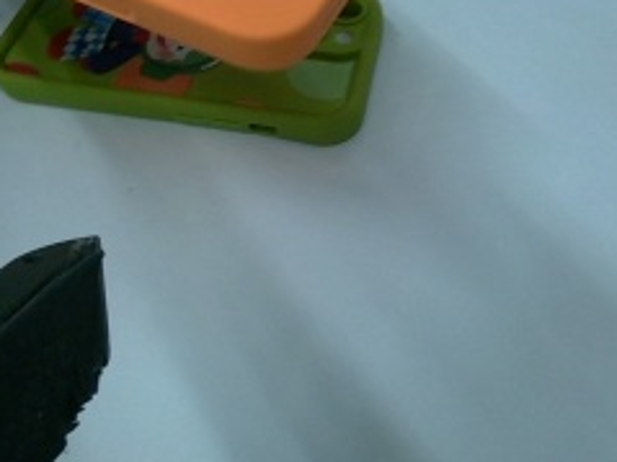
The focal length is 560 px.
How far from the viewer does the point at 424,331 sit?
173 millimetres

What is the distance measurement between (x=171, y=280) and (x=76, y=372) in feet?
0.365

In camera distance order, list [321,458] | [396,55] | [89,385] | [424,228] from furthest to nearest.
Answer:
[396,55], [424,228], [321,458], [89,385]

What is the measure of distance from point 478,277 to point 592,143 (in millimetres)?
71

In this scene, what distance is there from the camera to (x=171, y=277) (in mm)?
188

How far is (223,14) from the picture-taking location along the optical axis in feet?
0.413

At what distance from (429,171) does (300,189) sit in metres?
0.047

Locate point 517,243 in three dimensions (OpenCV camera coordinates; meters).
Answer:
(0.069, 0.004, 0.185)

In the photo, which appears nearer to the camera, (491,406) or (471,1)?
(491,406)

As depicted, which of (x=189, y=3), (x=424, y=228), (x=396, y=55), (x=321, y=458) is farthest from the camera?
(x=396, y=55)

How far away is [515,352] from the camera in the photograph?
16.8 cm

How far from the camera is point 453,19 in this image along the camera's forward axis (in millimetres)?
237

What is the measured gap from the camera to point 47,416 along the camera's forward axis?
0.071 metres

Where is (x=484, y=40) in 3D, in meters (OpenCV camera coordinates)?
(0.073, -0.080, 0.230)

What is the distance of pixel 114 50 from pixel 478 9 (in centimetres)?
15.4

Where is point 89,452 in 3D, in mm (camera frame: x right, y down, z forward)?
(-63, 64, 163)

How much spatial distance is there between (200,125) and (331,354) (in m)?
0.102

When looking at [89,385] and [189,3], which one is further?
[189,3]

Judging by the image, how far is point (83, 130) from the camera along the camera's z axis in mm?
221

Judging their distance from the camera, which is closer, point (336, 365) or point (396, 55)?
point (336, 365)

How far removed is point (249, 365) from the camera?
0.172 m

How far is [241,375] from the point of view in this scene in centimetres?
17.1

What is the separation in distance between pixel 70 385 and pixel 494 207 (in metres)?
0.153
